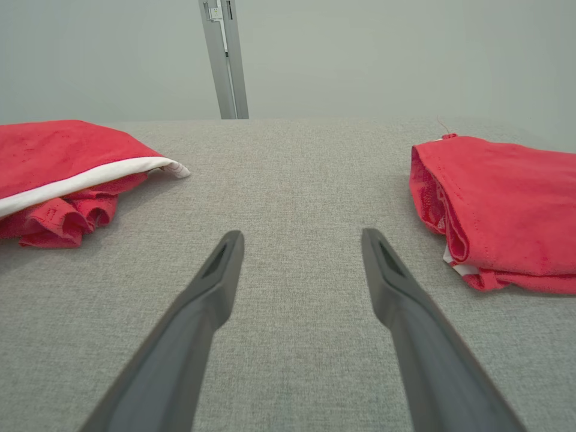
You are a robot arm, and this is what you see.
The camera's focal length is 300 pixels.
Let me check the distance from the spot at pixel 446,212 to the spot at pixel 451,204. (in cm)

~0.9 centimetres.

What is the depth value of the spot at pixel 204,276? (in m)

~0.089 metres.

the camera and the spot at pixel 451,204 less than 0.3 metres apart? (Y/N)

Y.

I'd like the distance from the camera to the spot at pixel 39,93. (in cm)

~76.4 centimetres.

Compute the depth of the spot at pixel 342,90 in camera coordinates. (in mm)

~725 millimetres.

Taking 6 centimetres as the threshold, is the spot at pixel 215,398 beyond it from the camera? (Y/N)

Y.

